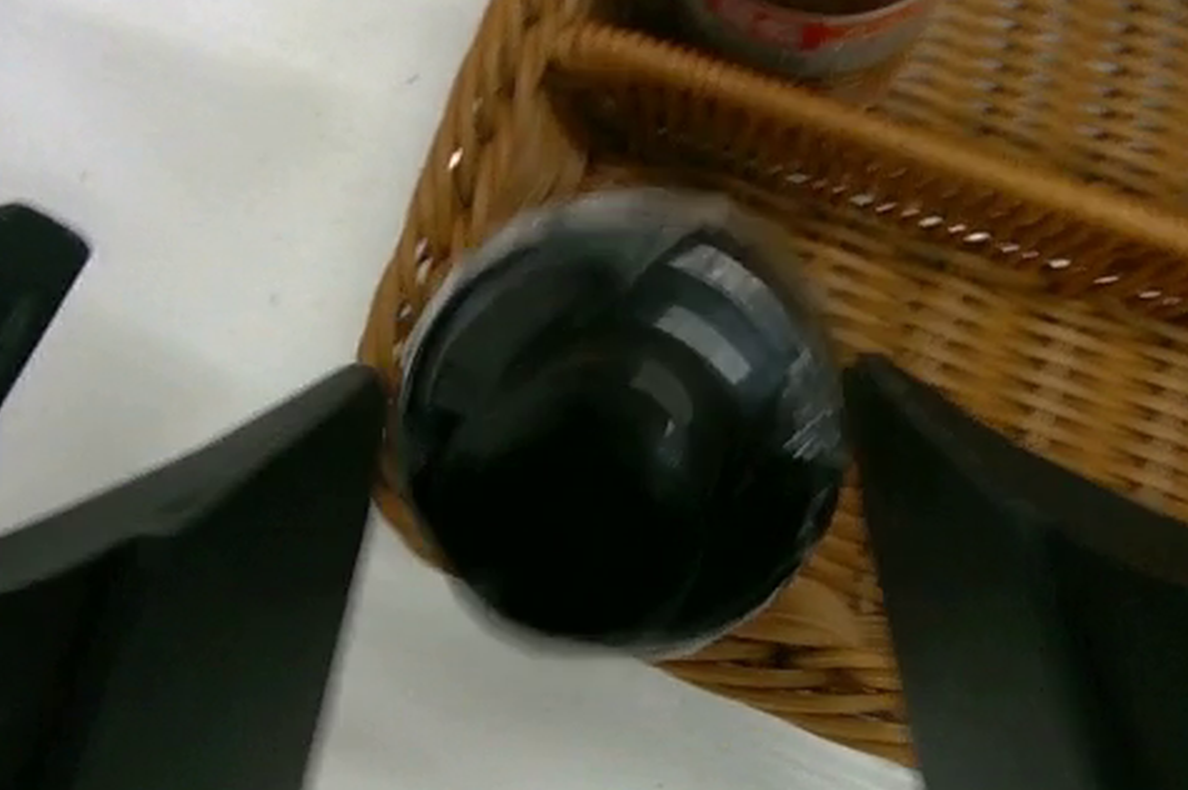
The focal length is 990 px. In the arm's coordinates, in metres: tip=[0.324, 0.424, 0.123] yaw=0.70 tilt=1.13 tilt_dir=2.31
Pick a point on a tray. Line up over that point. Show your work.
Tray: pixel (1134, 216)
Going straight down, the gripper lands at: (614, 383)
Gap right in the picture ≈ 0.093 m
Gap up in the picture ≈ 0.033 m
Picture right, in the arm's axes = (cos(yaw), sin(yaw)) = (cos(0.70), sin(0.70)) = (0.765, 0.644)
Picture up, in the arm's axes = (-sin(yaw), cos(yaw)) = (-0.644, 0.765)
Move = gap right * picture right + gap up * picture up = 0.093 * (0.765, 0.644) + 0.033 * (-0.644, 0.765) = (0.050, 0.085) m
Goal = tip + move = (0.324, 0.424) + (0.050, 0.085) = (0.374, 0.509) m
Length of the move = sqrt(0.050^2 + 0.085^2) = 0.099 m
Lined up already (within 0.02 m)? 0.099 >= 0.02, so no
